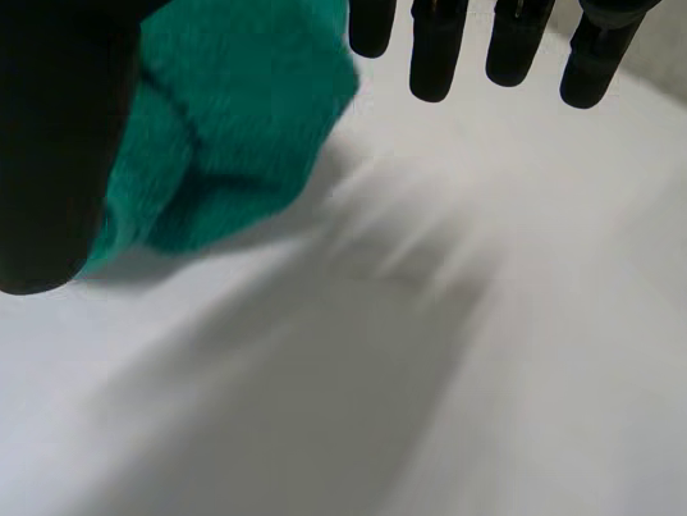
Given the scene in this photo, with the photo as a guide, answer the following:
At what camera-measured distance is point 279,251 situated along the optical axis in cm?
23.0

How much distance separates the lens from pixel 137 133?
0.17 m

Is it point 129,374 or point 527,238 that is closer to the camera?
point 129,374

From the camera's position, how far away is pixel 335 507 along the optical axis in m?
0.18

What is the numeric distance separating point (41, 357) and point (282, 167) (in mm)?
110

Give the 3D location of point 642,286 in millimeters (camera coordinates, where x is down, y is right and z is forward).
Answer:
(17, 177, 294)

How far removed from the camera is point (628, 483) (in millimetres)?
215

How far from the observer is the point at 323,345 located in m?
0.21

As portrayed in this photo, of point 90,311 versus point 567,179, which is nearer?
point 90,311

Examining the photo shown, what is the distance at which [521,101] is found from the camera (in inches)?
16.59

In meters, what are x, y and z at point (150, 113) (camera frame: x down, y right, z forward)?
(-0.048, -0.065, 0.168)

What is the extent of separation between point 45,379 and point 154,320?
4.0cm

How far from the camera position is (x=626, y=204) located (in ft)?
1.16

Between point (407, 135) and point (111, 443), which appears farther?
point (407, 135)

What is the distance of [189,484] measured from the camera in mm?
170

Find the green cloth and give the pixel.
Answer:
(244,73)

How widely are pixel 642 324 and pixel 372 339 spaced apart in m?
0.16
